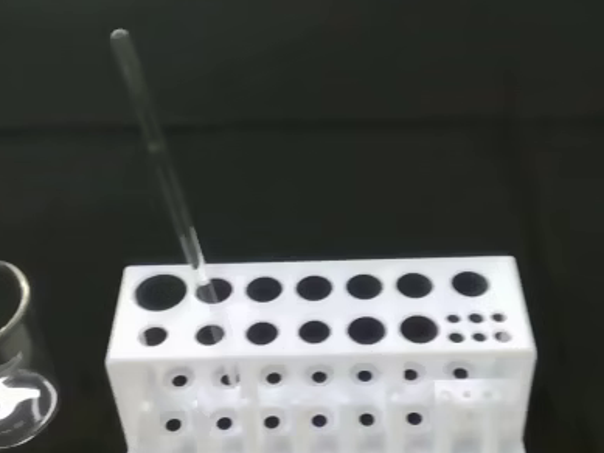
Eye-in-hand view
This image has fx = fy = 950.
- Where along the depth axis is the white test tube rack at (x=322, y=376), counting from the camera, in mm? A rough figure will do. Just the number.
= 522
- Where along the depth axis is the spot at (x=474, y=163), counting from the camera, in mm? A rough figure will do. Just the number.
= 739
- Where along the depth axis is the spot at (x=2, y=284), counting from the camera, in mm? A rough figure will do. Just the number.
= 552
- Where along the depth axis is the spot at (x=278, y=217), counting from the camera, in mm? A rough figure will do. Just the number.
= 705
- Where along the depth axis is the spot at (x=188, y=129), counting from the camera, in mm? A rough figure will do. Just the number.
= 788
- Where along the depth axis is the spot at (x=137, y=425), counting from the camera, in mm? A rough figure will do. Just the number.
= 543
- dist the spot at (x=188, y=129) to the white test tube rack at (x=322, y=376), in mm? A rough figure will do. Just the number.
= 329
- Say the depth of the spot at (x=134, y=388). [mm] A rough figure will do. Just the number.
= 519
